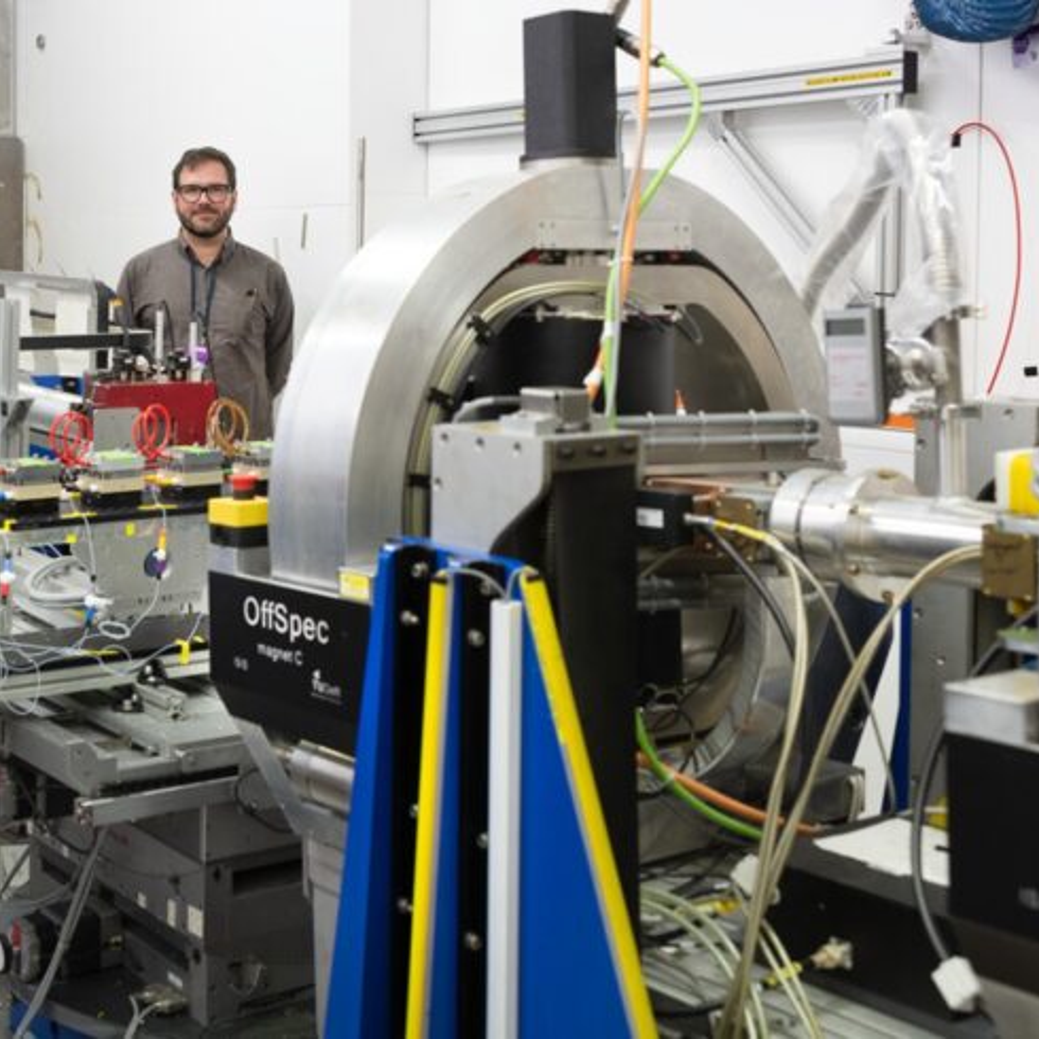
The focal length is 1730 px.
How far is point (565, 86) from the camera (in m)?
1.914
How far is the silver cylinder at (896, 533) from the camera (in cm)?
155.6
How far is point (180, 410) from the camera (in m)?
3.564
